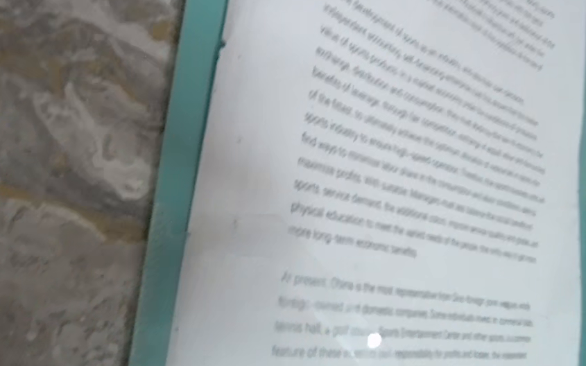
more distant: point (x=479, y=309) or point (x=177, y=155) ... point (x=479, y=309)
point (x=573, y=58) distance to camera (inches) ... 10.0
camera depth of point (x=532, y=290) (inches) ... 8.8
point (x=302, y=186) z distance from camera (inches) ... 5.5
